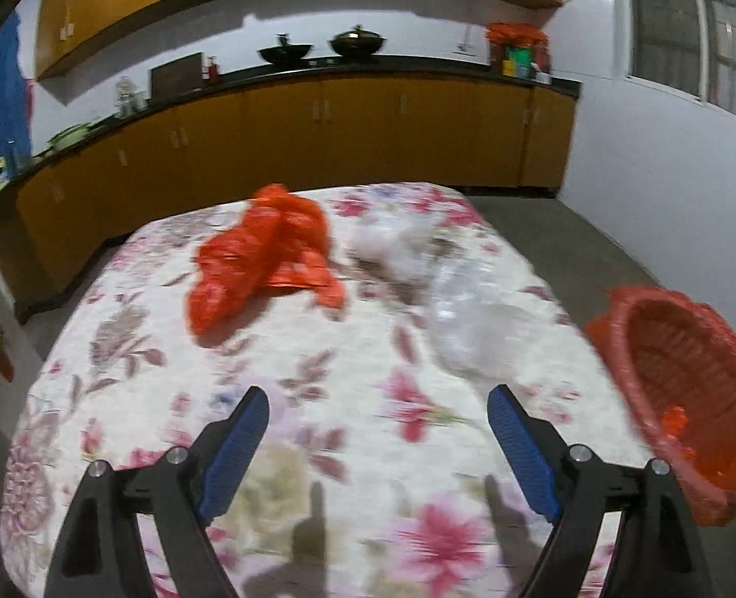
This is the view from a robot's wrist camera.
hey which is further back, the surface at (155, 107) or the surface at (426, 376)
the surface at (155, 107)

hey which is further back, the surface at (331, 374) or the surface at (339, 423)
the surface at (331, 374)

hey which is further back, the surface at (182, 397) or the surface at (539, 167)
the surface at (539, 167)

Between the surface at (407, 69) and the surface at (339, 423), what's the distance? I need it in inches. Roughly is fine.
64 inches

